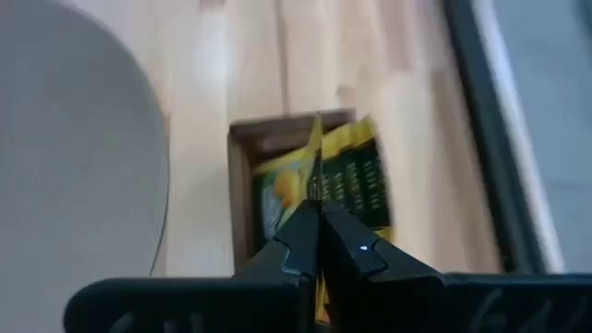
**Which of the point at (506, 206) and the point at (42, 78) is at the greater distance from the camera?**
the point at (42, 78)

**camera to the point at (430, 161) distance pls
Measure in centimetres.**
22.3 cm

**What's the range from the camera to the point at (289, 258) (centimetres)?**
6.5 cm

**How far into the scene is the point at (281, 140), counting from the camera (centimetres)?**
17.1 cm

**From the camera, how far is the point at (197, 242) (centimetres)?**
21.1 cm

**How far off is the point at (269, 166) from whoever took this picture (centimetres)?**
18.3 cm

